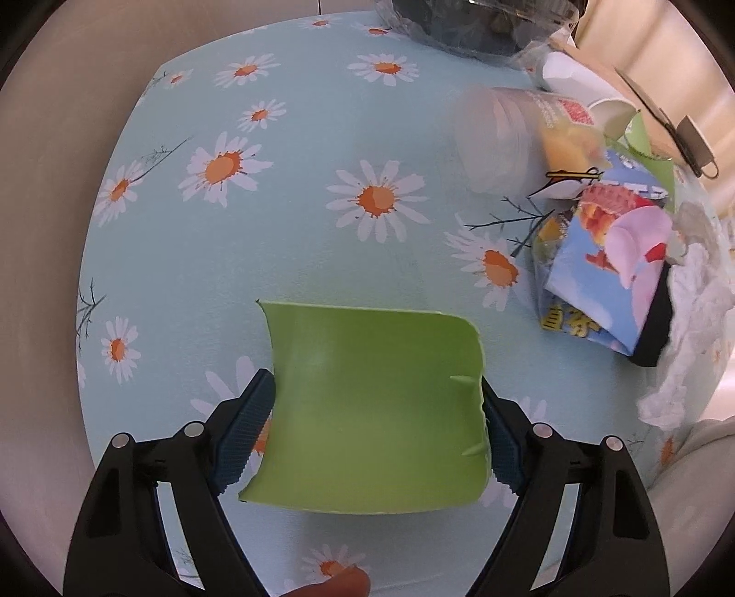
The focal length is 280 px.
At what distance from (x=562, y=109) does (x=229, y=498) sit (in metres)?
0.26

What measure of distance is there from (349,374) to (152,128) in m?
0.27

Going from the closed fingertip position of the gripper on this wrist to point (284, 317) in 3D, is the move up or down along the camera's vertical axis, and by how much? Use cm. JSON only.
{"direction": "up", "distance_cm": 2.8}

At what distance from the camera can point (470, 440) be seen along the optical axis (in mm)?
91

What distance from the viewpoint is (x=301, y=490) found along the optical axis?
3.13 inches

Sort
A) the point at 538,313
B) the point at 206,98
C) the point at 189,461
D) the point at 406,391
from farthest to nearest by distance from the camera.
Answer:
the point at 206,98 → the point at 538,313 → the point at 406,391 → the point at 189,461

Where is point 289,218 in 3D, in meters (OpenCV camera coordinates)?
(-0.041, -0.042, 0.141)

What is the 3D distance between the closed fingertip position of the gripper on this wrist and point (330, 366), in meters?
0.03

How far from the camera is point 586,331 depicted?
112 mm

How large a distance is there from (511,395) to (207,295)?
0.534 feet

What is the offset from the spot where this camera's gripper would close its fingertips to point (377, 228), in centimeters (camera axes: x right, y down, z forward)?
(0.6, -7.0, 1.0)

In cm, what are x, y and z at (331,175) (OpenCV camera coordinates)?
(-2.0, -7.0, 14.9)

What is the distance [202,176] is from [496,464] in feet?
0.70

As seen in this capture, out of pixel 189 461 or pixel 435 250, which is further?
pixel 435 250

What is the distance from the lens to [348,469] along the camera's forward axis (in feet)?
0.29

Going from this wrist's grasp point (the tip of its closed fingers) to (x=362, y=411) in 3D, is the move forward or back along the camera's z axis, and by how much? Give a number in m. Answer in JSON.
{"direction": "back", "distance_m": 0.031}

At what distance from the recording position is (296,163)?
15.1 cm

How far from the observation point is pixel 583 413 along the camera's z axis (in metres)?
0.12

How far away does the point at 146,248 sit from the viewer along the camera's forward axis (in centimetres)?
13.6

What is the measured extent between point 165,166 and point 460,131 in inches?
8.38

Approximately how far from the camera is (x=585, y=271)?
108 millimetres

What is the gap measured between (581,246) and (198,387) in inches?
8.09

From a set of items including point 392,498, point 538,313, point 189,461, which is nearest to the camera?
point 189,461

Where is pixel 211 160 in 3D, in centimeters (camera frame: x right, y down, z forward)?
(-10.3, -9.2, 15.2)

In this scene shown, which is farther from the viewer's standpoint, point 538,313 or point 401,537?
point 538,313

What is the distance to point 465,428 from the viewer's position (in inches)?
3.68

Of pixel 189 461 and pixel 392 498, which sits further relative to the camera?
pixel 392 498
